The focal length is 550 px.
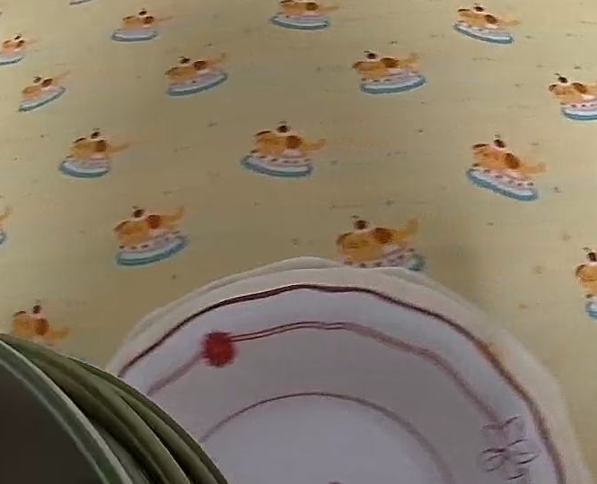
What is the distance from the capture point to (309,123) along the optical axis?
0.299 metres

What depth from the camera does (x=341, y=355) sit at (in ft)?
0.630

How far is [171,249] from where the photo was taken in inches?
10.72

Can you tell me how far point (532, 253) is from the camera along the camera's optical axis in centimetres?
24.7

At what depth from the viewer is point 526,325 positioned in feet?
0.756

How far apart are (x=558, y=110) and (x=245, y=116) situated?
0.178 m

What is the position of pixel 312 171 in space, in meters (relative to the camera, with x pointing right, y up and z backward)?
(0.008, 0.036, -0.283)

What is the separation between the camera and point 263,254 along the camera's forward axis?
0.263m

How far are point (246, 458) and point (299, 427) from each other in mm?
23

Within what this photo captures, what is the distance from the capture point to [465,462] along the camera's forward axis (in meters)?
0.174

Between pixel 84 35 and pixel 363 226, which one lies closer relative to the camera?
pixel 363 226

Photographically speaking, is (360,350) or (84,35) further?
(84,35)

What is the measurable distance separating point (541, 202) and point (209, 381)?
184 mm

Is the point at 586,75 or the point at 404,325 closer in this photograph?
the point at 404,325

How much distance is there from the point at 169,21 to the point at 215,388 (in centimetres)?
27.7

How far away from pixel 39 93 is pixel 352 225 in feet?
0.797

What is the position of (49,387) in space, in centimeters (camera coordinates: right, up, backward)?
(-3.8, -2.2, -7.7)

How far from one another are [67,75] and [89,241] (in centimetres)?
14.9

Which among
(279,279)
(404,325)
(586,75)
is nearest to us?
(404,325)

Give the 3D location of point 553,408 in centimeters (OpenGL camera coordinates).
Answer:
(9.1, -5.1, -17.2)

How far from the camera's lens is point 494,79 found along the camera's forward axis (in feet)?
0.984

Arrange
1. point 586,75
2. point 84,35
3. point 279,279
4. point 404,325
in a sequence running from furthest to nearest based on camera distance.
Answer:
1. point 84,35
2. point 586,75
3. point 279,279
4. point 404,325

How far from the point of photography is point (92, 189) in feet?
0.986
